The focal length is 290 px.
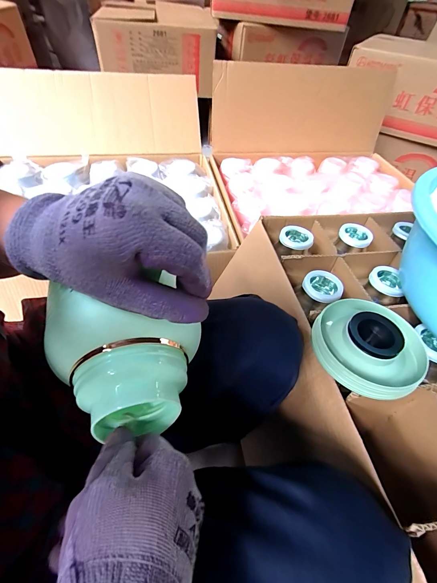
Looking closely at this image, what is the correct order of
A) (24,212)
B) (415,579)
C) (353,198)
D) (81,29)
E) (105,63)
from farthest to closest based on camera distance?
(81,29)
(105,63)
(353,198)
(415,579)
(24,212)

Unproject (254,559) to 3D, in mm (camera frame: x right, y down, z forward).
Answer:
(24, 176, 188)

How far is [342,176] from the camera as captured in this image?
3.424 feet

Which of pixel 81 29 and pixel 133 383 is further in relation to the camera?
pixel 81 29

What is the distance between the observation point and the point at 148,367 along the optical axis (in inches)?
7.80

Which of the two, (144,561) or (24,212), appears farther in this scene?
(24,212)

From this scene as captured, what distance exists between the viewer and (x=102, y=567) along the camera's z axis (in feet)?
0.404

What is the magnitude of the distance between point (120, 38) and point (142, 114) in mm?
501

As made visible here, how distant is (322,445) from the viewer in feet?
1.082

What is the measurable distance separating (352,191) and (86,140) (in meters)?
0.946

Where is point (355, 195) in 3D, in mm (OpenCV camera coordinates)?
(448, -312, 936)

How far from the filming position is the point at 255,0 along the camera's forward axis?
132.3cm

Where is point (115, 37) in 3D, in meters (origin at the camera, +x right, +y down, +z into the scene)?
(-0.427, -1.049, 1.186)

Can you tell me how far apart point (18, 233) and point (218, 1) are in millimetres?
1731

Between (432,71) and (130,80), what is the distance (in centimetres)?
114.6

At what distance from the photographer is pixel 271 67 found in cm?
95.1

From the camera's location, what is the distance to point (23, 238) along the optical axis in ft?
0.596

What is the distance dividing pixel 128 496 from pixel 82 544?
0.081 ft

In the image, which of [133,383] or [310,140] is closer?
[133,383]

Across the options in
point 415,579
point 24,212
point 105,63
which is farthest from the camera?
point 105,63

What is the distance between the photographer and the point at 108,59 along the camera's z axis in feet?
4.182

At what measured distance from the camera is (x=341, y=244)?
54.1 cm

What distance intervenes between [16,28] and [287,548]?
1.852 metres
